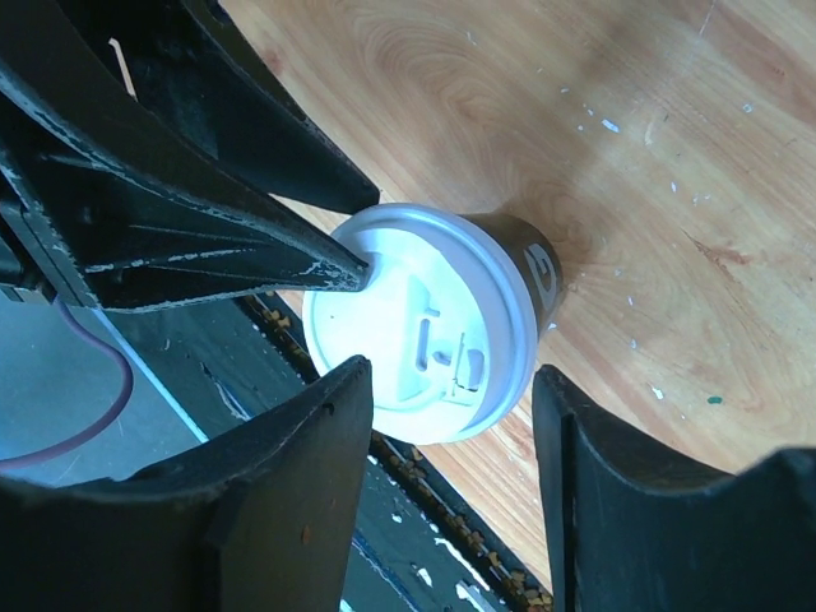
Operator: whats the distance gripper tips -> the white lid
A) 3.6cm
B) 15.6cm
C) 9.5cm
D) 5.9cm
Robot: A
